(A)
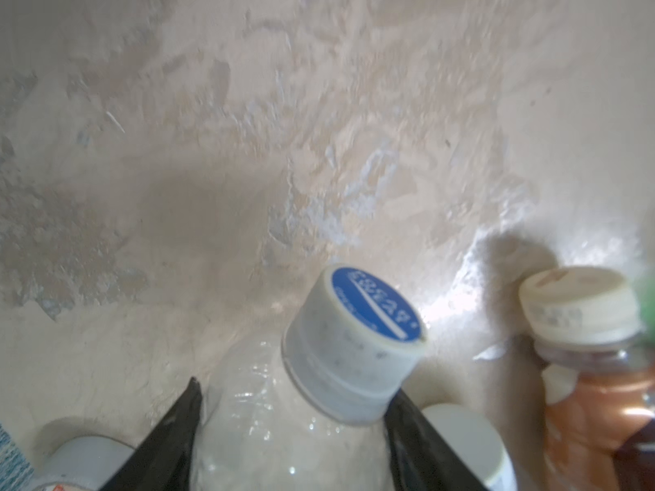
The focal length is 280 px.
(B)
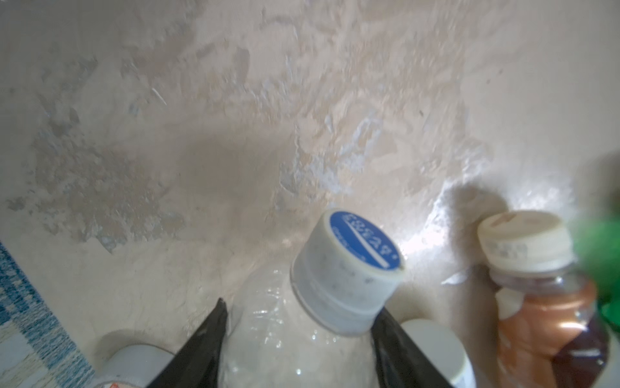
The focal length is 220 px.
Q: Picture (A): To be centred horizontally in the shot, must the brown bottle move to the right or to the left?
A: Left
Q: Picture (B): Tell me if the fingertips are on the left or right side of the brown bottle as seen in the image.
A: Left
